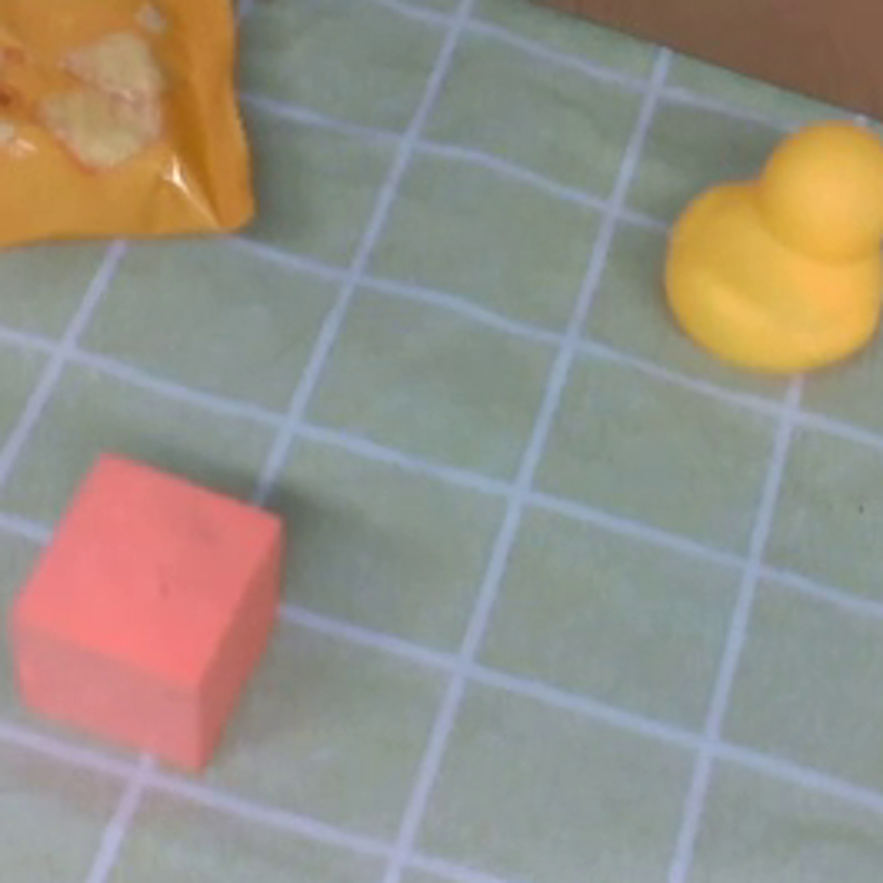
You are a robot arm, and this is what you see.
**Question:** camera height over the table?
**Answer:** 13.2 inches

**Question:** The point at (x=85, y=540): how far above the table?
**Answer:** 1.4 inches

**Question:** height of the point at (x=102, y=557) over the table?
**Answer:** 1.4 inches

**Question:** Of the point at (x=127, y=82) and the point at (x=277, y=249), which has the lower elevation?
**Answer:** the point at (x=277, y=249)

